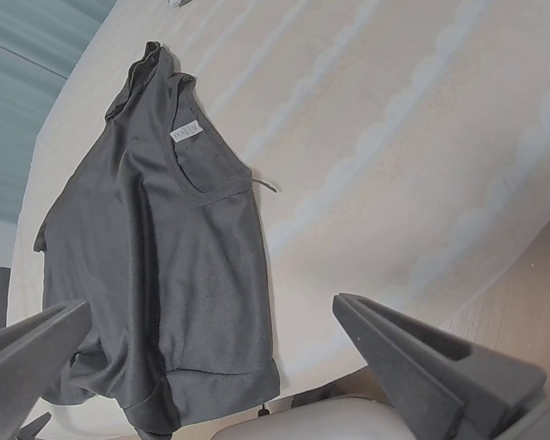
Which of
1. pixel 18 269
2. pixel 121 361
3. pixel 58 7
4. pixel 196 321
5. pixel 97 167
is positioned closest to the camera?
pixel 196 321

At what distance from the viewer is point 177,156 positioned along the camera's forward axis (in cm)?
26.3

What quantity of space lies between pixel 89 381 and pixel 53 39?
1.727 metres

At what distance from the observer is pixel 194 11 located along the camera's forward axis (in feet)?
1.064

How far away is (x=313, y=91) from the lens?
7.65 inches

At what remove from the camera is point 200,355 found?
0.187 metres

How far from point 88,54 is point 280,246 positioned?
1190 mm

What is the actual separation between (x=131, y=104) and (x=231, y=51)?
0.198m

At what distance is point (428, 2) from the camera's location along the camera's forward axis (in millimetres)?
149

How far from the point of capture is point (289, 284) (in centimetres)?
17.9

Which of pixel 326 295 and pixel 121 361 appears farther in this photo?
pixel 121 361

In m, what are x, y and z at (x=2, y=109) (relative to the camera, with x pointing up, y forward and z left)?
(0.649, 1.020, 1.716)

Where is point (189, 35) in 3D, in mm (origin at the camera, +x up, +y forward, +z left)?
(268, 315, 114)

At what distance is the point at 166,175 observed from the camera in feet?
0.868

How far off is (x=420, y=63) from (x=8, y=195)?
266.8 cm

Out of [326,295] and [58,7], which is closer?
[326,295]

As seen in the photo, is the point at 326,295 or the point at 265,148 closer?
the point at 326,295

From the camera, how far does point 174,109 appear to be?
0.926 ft

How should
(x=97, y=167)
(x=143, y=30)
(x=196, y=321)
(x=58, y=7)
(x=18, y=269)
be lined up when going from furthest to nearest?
(x=58, y=7) → (x=18, y=269) → (x=143, y=30) → (x=97, y=167) → (x=196, y=321)

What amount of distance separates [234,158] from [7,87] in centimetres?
186.7

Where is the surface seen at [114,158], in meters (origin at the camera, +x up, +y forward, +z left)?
(0.083, 0.324, 0.226)

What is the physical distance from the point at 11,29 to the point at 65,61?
1.281ft

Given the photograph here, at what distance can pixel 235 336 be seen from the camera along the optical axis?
7.07 inches
